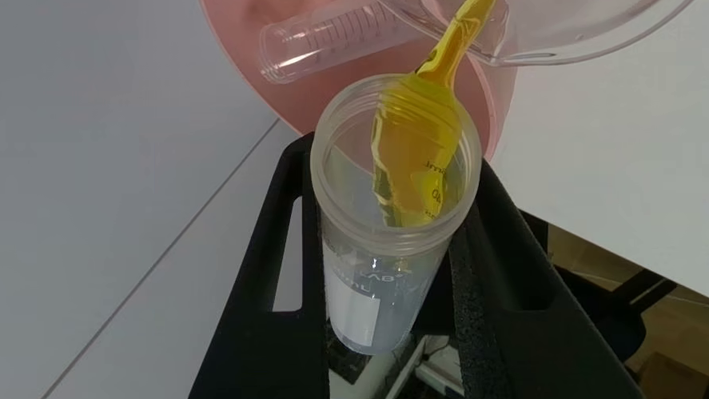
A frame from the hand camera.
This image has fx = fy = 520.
Question: Estimate how far from the lens the spot at pixel 703,223 is.
[1] 21.1 in [2] 10.9 in
Answer: 2

Question: The spot at pixel 148,47 and the spot at pixel 137,238: which of them is farther from the lens?
[1] the spot at pixel 137,238 [2] the spot at pixel 148,47
Answer: 1

Question: depth of the spot at pixel 182,137
[1] 27.8 in [2] 7.2 in [3] 14.1 in
Answer: 3

